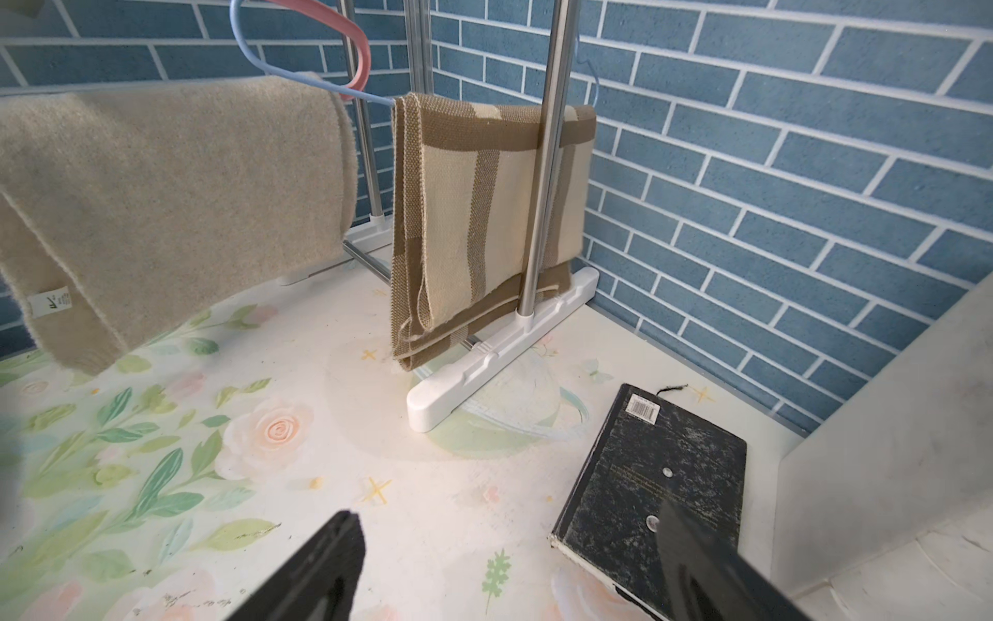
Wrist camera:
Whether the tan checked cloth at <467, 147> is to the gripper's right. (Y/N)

N.

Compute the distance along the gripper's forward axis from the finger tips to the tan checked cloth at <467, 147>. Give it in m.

About 0.277 meters.

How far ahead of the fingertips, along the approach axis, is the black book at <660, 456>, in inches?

About 8.9 inches.

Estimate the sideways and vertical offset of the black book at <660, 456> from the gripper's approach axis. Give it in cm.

17.5 centimeters to the right and 21.1 centimeters down.

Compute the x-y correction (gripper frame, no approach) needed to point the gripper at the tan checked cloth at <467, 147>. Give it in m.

0.033 meters to the left and 0.079 meters up.

